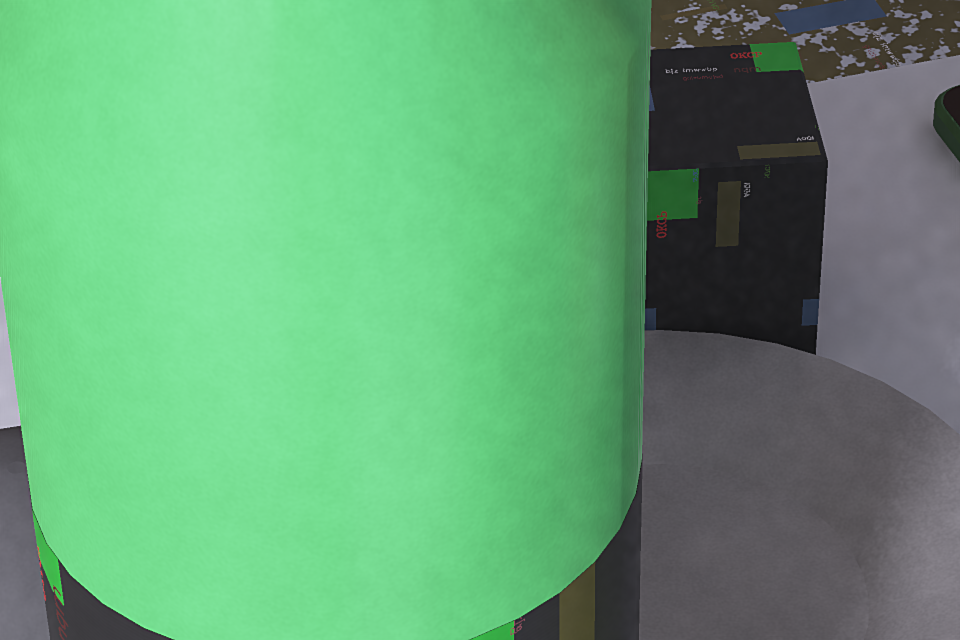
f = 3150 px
[request] Has pixel (164, 93) got more than 22 centimetres of space between it and the camera? Answer yes or no.
[reply] yes
[request] Estimate the distance that separates pixel (164, 93) and pixel (639, 292).
[reply] 8.1 centimetres
[request] Based on this photo, what's the distance between pixel (121, 497) and pixel (230, 523)?
[reply] 1.6 centimetres
[request] what is distance of pixel (639, 292) to the camera
[reply] 42.2 centimetres
[request] Figure out whether pixel (409, 600) or pixel (710, 40) is nearer the camera.
[reply] pixel (409, 600)
[request] Quick sanity check: pixel (121, 497) more than 60 centimetres out from the camera? Answer yes or no.
[reply] no
[request] Camera-to-pixel (40, 596) range?
[reply] 57.4 centimetres
[request] Where along the depth axis is pixel (230, 523), counting from the camera?
[reply] 40.5 centimetres
